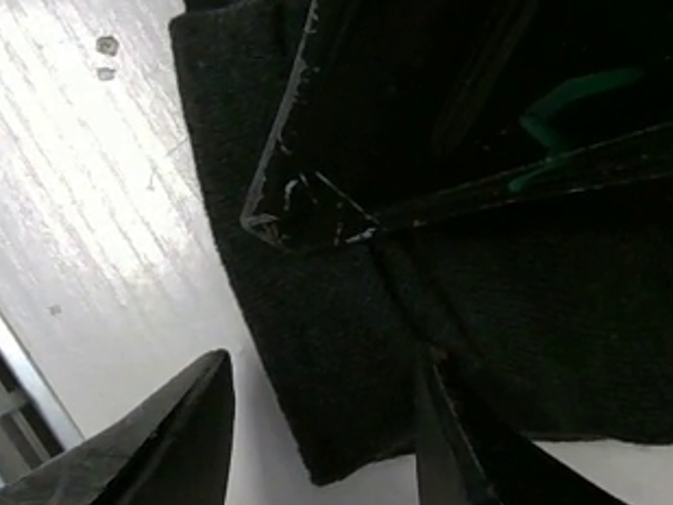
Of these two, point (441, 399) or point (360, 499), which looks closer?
point (441, 399)

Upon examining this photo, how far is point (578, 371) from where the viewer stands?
6.04 inches

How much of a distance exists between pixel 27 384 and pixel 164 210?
1.71 inches

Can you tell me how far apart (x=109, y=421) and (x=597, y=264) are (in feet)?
0.316

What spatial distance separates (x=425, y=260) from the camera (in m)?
0.153

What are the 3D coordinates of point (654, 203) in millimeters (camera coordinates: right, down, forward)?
(56, -9, 151)

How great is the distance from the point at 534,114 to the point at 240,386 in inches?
3.13

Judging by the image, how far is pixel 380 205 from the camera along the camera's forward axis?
13.4cm

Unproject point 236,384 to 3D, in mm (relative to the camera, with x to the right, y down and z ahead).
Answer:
(-19, 25, 165)

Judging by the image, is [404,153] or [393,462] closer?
[404,153]

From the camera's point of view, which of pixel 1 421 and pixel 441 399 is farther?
pixel 1 421

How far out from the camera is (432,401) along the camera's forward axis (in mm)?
120

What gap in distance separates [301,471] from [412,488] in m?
0.022

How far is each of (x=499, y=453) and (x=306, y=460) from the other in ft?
0.229

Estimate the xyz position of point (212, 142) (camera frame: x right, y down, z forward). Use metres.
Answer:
(-0.022, -0.020, 0.155)

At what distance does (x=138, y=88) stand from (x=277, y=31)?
0.098ft

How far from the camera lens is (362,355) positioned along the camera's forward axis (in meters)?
0.156

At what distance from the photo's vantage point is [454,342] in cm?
15.4

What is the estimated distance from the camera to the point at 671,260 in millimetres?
151

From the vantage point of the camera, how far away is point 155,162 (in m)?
0.163

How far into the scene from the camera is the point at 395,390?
0.514 ft
